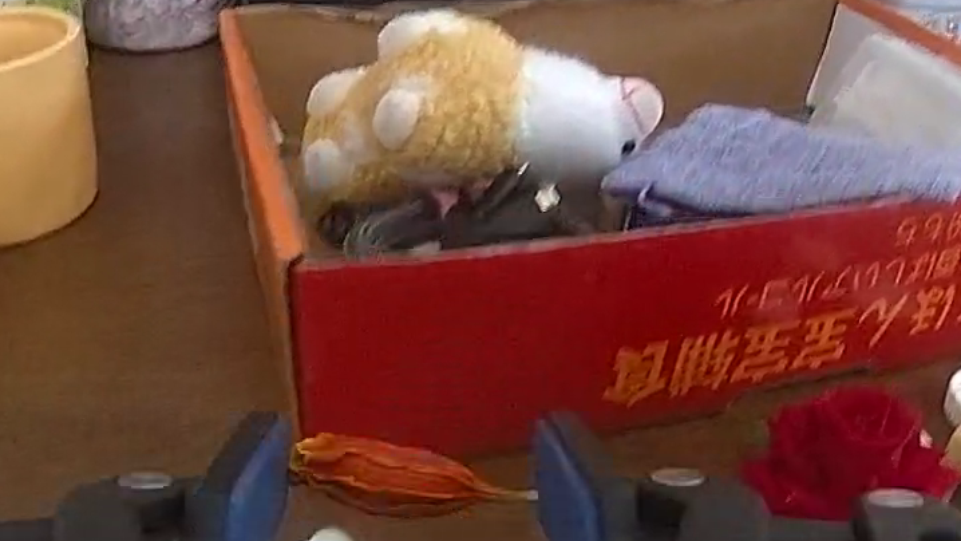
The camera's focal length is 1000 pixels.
Input: Hey, can you tell me if the yellow-and-white plush toy is narrower than 40 millimeters? Write 1 for yes and 0 for no.
Output: 0
Input: Direction in the image for moving the orange-rimmed cardboard box at x=446, y=351 to the yellow-and-white plush toy? Answer up or down.
Output: up
Input: Seen from the wrist camera, is moving the bluish cloth at x=728, y=158 toward the orange-rimmed cardboard box at x=446, y=351 a move to the right or to the left?
Output: left
Input: Answer right or left: where is the yellow-and-white plush toy relative to the bluish cloth at x=728, y=158 in the photo?
Output: left
Input: is the orange-rimmed cardboard box at x=446, y=351 down or up from the bluish cloth at x=728, y=158 in the frame
Output: down
